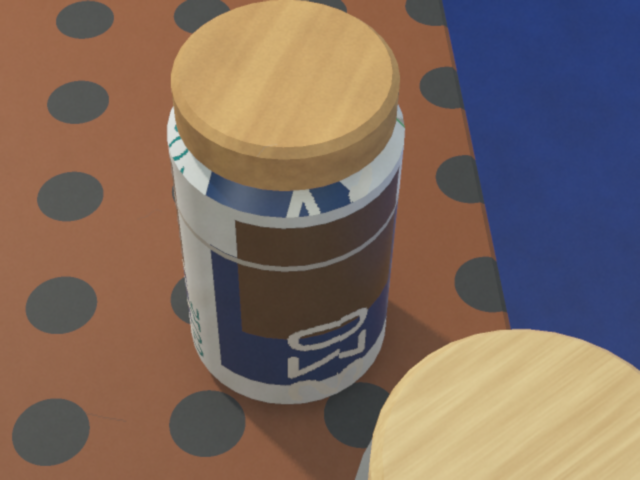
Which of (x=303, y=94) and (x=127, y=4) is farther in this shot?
(x=127, y=4)

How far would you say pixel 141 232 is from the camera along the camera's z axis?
399 mm

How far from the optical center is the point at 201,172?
0.945 feet

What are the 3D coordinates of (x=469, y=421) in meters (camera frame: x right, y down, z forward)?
(0.026, 0.032, 0.205)

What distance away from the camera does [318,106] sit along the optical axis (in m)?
0.28

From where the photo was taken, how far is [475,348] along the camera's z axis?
0.705 feet

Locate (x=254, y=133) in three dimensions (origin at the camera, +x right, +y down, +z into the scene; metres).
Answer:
(-0.015, -0.025, 0.273)

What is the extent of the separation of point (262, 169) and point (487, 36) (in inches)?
46.83

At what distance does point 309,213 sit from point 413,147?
0.15 meters

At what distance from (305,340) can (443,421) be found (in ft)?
0.40

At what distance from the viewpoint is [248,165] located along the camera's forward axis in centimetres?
27.4

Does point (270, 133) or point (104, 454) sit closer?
point (270, 133)

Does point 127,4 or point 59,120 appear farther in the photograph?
point 127,4

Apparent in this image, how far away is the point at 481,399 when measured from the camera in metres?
0.21

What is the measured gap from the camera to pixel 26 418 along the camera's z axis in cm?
35.3

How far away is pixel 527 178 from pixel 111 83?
88.6cm

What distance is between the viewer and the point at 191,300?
340 mm
